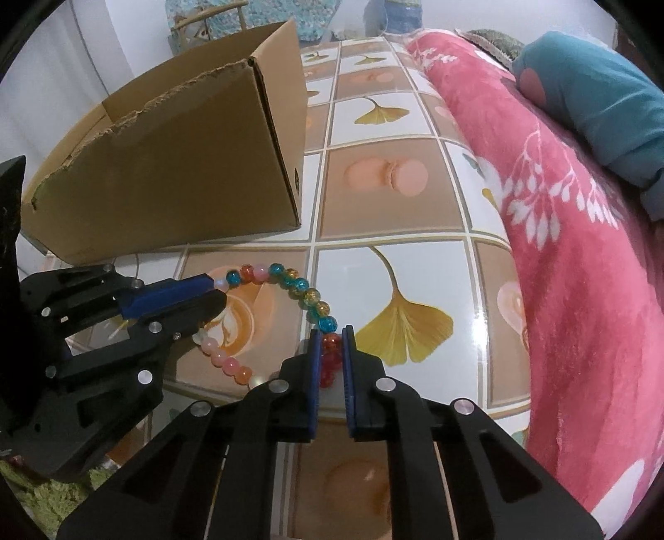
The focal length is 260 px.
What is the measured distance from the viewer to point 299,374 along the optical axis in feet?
0.27

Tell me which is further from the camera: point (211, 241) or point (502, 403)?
point (211, 241)

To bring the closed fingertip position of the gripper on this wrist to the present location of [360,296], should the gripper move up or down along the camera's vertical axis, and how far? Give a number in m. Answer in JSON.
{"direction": "up", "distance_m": 0.028}

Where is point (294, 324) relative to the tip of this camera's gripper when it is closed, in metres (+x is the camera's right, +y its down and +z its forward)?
(-0.020, -0.013, 0.000)

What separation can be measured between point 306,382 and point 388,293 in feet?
0.21

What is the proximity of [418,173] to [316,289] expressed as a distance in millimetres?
105

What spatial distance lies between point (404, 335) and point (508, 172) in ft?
0.55

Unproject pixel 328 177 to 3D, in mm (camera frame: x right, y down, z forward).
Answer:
(-2, -71, 171)

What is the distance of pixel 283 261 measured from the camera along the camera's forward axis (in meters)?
0.15

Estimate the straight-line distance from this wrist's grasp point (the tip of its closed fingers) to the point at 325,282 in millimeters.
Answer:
35

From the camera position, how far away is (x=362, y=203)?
0.509 feet

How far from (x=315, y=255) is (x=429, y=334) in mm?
74

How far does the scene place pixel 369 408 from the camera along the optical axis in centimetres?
6.8

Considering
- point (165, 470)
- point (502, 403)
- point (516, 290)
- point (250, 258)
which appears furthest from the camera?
point (250, 258)

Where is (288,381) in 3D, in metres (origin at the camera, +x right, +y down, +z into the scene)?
(-0.014, 0.033, 0.078)

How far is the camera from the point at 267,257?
5.83 inches

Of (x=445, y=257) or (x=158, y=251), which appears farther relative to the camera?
(x=158, y=251)

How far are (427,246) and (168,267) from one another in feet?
0.56

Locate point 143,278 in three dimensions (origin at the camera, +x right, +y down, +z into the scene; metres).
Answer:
(-0.141, 0.000, 0.156)

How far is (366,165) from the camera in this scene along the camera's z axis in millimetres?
170

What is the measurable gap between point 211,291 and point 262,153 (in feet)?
0.26

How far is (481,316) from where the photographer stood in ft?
0.36

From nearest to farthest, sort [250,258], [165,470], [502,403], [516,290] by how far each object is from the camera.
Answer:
[165,470] < [502,403] < [516,290] < [250,258]

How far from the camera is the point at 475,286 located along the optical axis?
11.8 cm

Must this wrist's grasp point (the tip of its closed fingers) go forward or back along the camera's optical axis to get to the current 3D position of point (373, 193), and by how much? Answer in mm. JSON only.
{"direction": "forward", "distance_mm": 28}

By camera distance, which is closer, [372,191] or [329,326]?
[329,326]

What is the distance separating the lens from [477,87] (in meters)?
0.21
